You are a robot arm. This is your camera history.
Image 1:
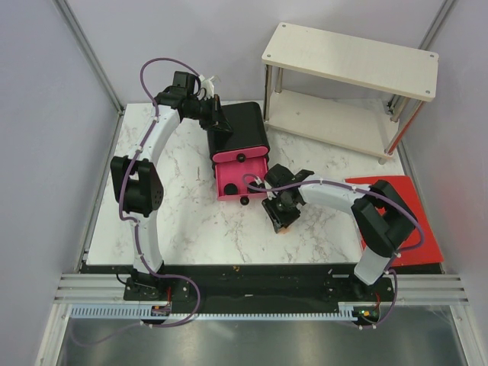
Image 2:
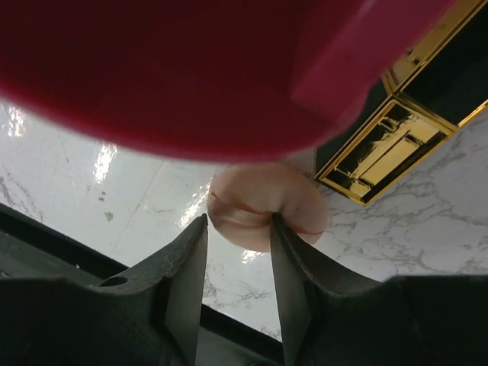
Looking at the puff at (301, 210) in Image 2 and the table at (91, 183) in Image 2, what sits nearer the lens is the puff.
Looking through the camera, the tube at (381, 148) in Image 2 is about 91 mm away.
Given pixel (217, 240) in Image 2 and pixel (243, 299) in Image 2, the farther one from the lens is pixel (243, 299) in Image 2.
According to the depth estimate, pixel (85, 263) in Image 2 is 235 mm from the camera.
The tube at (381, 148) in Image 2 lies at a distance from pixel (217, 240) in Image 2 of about 111 mm.
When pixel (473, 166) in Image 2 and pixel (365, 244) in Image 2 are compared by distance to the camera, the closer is pixel (473, 166) in Image 2.
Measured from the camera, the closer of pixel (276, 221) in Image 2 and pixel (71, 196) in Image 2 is pixel (276, 221) in Image 2.
